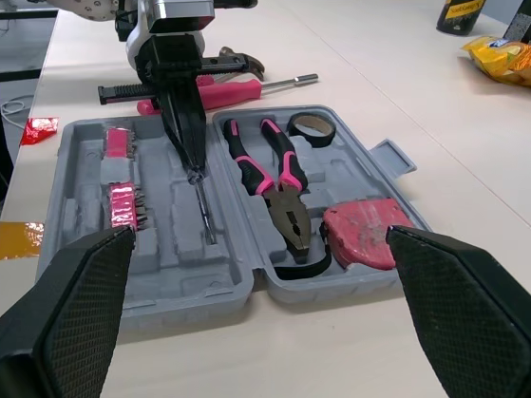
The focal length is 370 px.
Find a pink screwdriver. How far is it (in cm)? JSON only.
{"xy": [217, 95], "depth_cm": 38.1}
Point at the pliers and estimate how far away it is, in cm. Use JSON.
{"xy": [289, 214], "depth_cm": 25.6}
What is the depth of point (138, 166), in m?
0.29
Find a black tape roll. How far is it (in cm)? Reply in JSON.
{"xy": [316, 123], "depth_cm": 35.0}
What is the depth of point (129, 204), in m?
0.25
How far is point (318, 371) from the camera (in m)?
0.20
